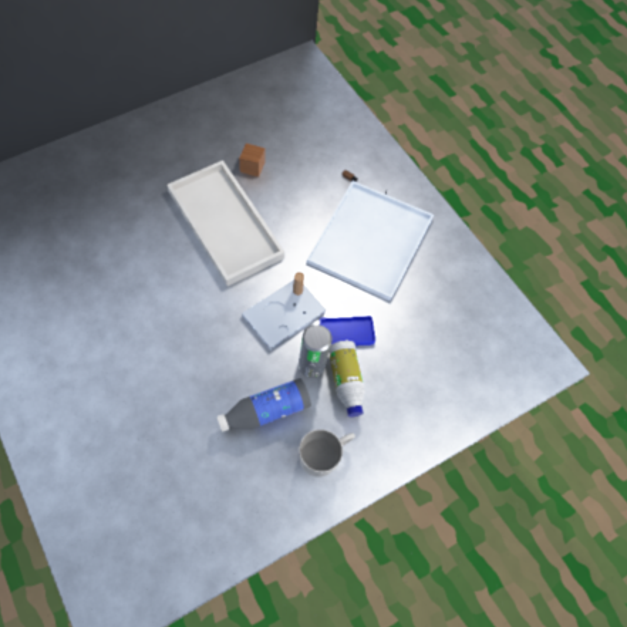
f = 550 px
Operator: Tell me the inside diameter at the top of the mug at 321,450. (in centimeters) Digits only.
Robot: 7.3
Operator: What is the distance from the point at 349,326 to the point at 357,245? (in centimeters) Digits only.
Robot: 19.7
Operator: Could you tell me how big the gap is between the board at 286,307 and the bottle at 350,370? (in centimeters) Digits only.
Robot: 7.3
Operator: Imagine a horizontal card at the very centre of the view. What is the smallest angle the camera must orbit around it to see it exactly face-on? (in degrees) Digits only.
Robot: 28
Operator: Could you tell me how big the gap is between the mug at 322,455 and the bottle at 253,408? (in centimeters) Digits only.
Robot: 5.2
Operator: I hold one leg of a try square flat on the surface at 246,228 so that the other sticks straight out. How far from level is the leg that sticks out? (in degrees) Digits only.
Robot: 90
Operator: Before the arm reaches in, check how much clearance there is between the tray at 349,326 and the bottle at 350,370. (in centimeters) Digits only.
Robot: 1.0
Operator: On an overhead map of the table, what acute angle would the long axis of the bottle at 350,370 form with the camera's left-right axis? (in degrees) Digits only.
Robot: 80
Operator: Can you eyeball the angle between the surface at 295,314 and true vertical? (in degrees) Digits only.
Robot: 89
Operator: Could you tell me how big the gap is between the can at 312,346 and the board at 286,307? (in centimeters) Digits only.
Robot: 4.8
